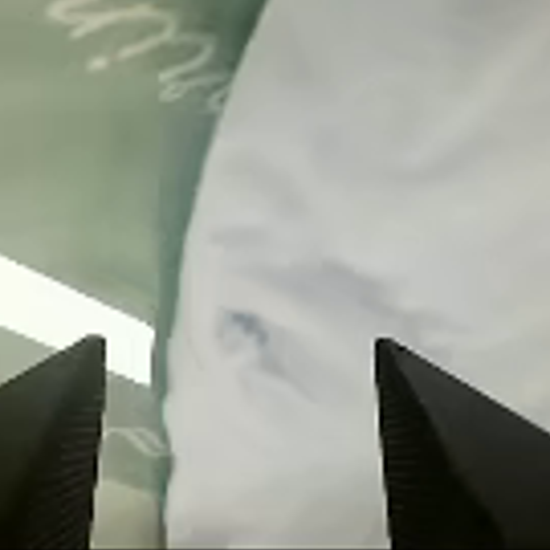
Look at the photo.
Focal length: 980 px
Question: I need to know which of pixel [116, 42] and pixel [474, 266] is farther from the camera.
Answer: That's pixel [474, 266].

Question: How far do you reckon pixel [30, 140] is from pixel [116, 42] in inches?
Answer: roughly 1.2 inches

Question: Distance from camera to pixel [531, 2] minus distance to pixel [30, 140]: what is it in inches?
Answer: Pixel [531, 2] is farther by 1.5 inches.

